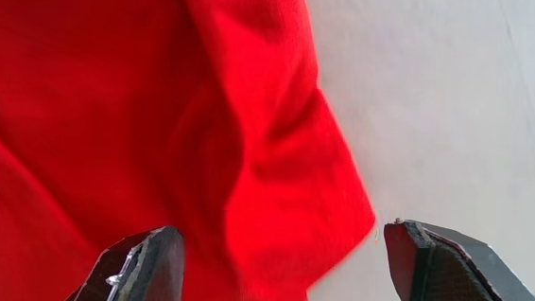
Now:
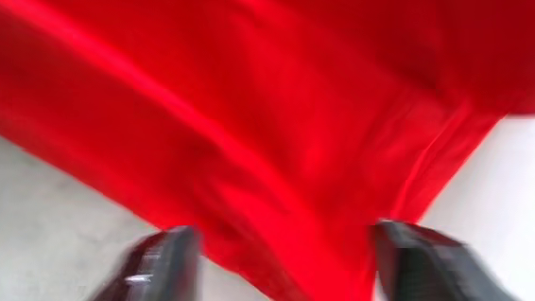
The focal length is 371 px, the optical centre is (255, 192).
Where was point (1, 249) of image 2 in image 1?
out of view
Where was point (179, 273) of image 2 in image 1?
on the gripper
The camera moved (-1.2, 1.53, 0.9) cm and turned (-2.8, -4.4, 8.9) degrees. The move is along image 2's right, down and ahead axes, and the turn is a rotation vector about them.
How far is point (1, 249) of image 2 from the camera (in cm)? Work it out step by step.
In image 1: out of view, so can't triangulate
Depth ≈ 11.3 cm
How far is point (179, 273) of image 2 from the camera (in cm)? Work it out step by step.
In image 1: it moves with the camera, so can't triangulate
Depth ≈ 7.3 cm
